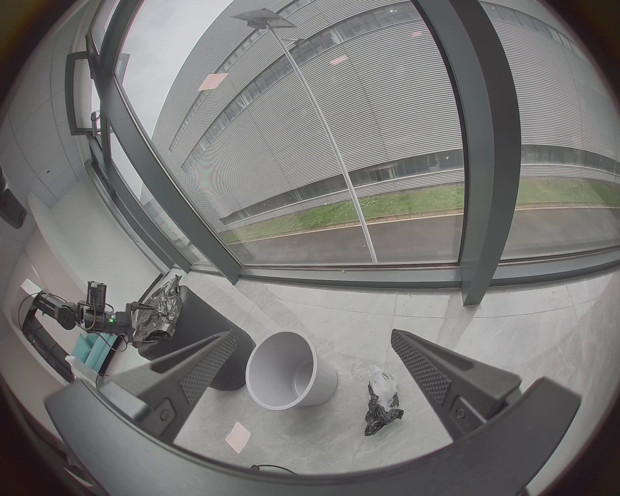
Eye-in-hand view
In three-dimensional space, how far apart are the surface at (x=371, y=188) and the surface at (x=348, y=261)? Report lengths in inches. Round it. Digits only.

15

Depth of the surface at (x=218, y=181) from the viewer? Report lengths in inches. Round it. Digits only.

28

Give me the depth of the surface at (x=371, y=188). Report lengths in inches. Round it. Digits only.

19

